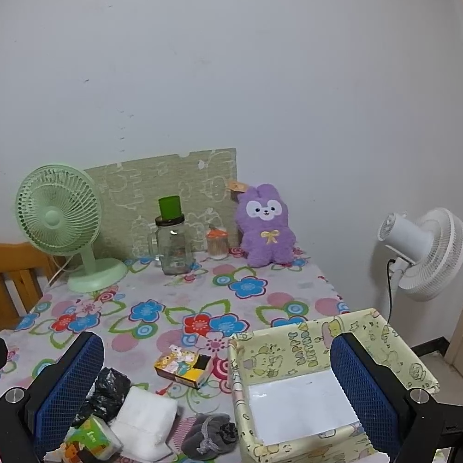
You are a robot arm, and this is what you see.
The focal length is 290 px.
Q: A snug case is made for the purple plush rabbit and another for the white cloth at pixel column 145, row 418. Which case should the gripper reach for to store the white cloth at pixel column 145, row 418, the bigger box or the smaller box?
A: the smaller box
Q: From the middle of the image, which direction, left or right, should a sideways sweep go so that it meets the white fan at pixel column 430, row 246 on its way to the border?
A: right
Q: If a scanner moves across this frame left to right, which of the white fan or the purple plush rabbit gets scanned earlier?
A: the purple plush rabbit
